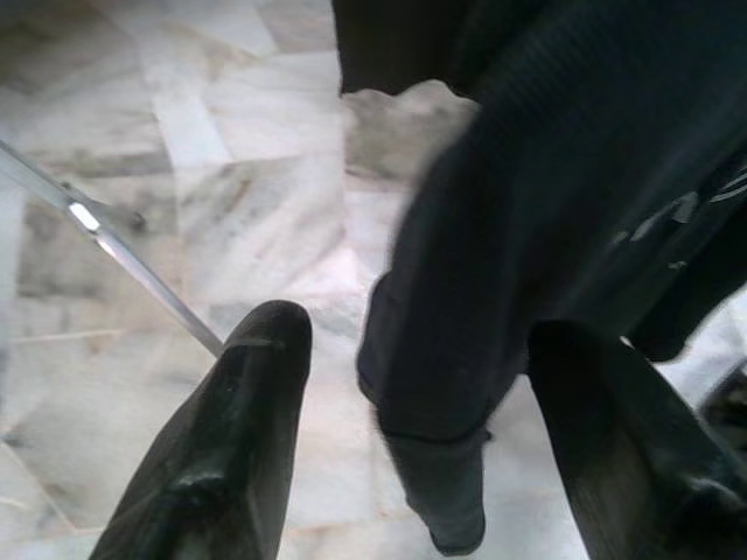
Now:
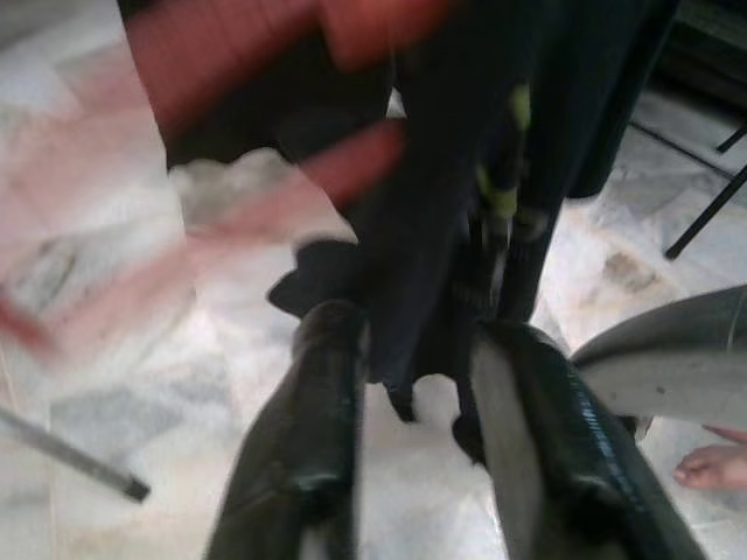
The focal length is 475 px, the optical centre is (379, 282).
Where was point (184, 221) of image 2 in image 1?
[346, 159]
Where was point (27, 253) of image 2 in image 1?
[211, 172]
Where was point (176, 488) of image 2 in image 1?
hidden
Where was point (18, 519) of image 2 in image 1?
[175, 394]
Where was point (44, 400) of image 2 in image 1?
[206, 302]
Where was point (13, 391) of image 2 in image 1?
[185, 288]
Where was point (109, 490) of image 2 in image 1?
hidden
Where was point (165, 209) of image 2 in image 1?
[330, 147]
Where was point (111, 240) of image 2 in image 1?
[279, 171]
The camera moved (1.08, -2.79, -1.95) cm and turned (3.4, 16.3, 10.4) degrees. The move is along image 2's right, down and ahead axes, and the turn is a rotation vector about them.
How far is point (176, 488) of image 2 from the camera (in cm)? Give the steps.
Same point in image 1: hidden, so can't triangulate
Depth: about 71.2 cm
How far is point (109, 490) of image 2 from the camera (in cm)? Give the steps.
Same point in image 1: hidden, so can't triangulate
Depth: about 70.3 cm
